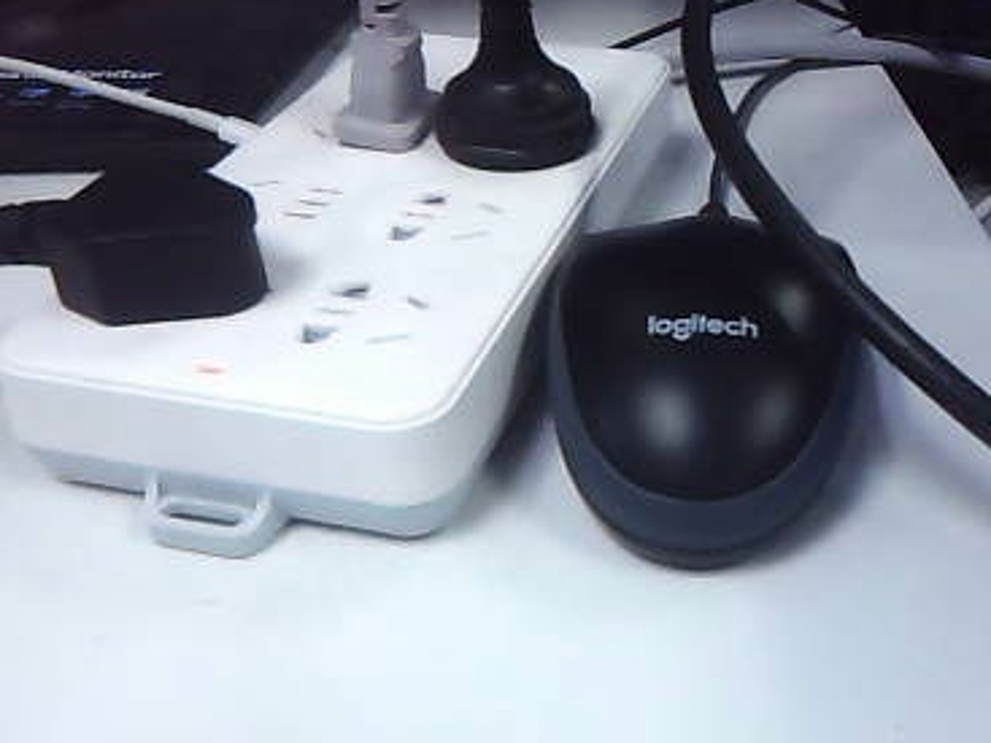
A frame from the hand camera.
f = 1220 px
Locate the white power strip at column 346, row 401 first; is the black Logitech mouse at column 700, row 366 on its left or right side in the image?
Right
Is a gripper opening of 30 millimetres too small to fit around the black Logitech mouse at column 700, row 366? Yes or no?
Yes
